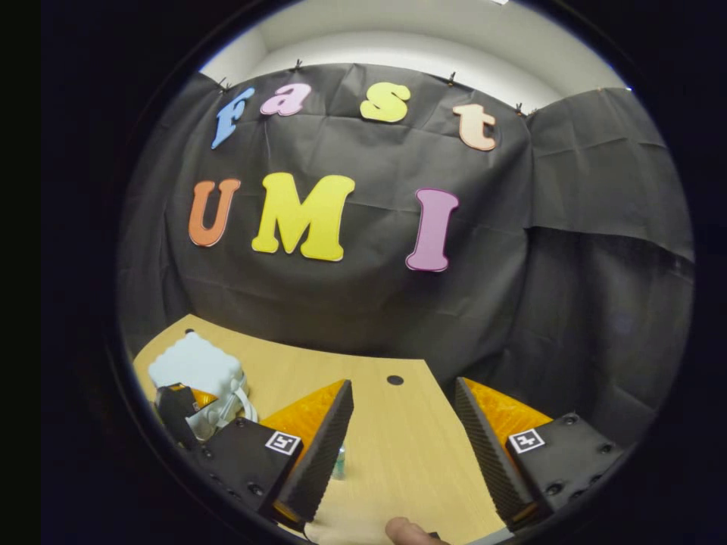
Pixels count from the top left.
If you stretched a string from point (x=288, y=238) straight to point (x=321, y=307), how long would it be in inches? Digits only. 11.5
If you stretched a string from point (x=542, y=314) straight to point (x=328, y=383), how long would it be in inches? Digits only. 32.7
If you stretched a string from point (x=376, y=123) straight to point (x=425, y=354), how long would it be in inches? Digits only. 41.5
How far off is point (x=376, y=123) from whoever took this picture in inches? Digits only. 30.4
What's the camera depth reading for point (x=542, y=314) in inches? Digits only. 28.5
